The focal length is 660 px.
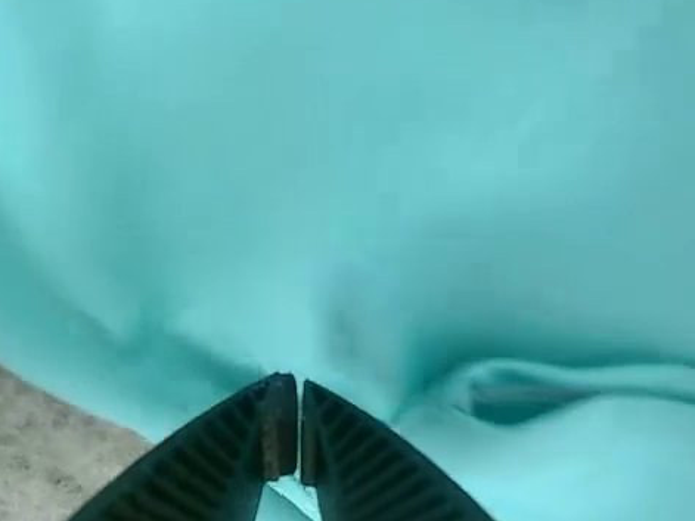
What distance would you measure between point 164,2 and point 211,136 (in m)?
0.023

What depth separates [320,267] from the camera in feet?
0.431

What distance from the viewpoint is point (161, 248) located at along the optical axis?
131 mm

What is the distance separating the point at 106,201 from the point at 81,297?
0.91 inches

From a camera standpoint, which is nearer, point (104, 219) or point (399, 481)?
point (399, 481)

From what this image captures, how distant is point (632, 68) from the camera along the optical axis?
11.3 centimetres

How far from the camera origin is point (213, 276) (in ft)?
0.439

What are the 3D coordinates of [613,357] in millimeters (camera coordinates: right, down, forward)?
(55, 20, 137)

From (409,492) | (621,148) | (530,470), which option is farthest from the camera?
(530,470)

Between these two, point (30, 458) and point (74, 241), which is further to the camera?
point (30, 458)

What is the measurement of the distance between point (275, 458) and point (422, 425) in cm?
4.0

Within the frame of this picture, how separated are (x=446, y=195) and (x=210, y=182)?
44 mm

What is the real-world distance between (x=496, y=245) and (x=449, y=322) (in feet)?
0.062

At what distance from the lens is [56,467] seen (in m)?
0.167

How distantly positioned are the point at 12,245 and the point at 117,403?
41mm

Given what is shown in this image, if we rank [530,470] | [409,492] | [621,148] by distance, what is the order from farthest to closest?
[530,470], [621,148], [409,492]

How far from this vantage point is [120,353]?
0.470 feet

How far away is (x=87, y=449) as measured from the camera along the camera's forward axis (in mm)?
163

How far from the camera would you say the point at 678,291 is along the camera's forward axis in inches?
5.10

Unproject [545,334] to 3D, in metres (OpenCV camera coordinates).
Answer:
(0.040, 0.015, 0.135)

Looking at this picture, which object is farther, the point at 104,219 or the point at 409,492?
the point at 104,219

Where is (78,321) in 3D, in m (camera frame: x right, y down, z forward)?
(-0.057, 0.013, 0.140)

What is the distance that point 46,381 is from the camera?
0.479 feet
